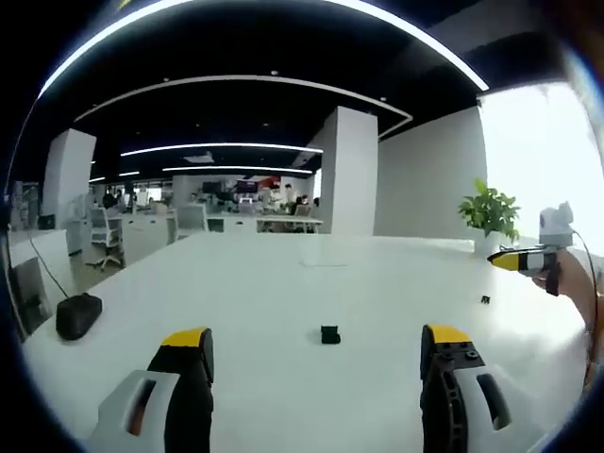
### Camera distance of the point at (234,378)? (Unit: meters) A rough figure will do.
0.12 m from the camera.

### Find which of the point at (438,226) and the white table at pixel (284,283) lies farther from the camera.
The point at (438,226).

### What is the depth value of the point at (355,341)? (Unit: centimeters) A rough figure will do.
Roughly 19 cm from the viewpoint.

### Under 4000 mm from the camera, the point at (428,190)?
Yes

